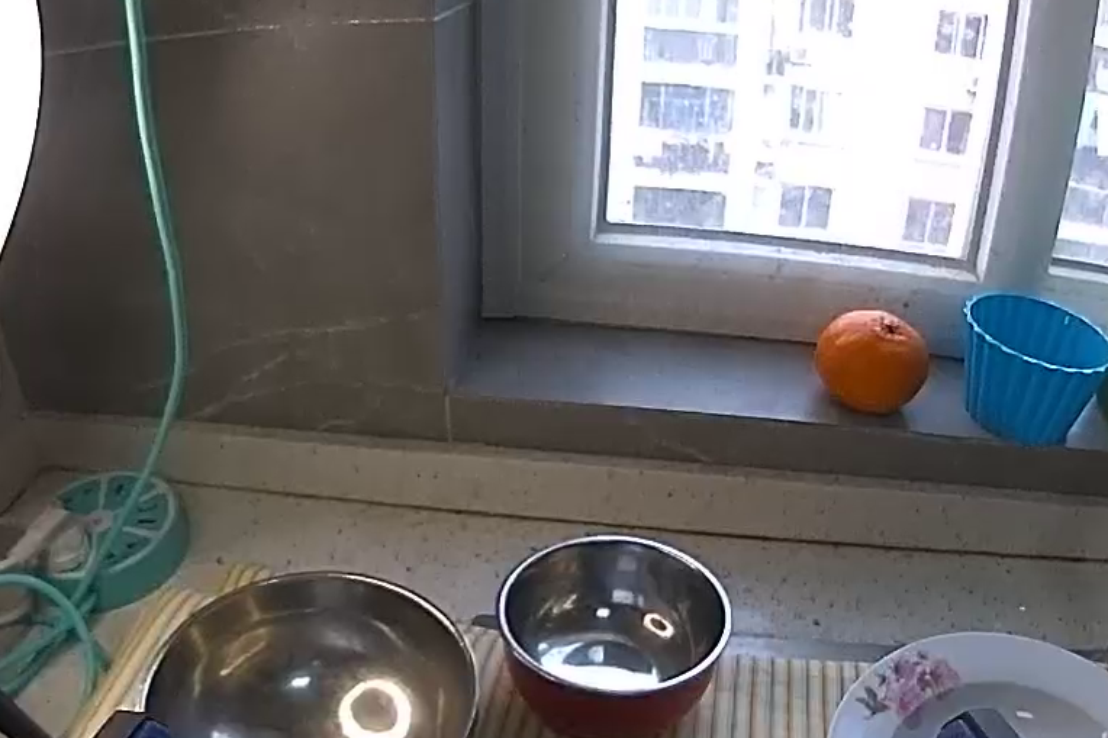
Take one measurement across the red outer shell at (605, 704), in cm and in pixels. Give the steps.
Real span ≈ 7.5 cm
Opposite edges: (521, 695), (685, 713)
Span in pixels = √((685 − 521)² + (713 − 695)²) = 165 px
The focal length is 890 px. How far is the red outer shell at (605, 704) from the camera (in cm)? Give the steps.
Depth = focal length × real span / span in pixels = 890 × 7.5 / 165 = 40.5 cm
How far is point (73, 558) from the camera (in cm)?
49.8
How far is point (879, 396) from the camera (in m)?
0.548
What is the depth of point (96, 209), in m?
0.522
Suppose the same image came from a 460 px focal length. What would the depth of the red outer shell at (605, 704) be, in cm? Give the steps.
Depth = focal length × real span / span in pixels = 460 × 7.5 / 165 = 20.9 cm
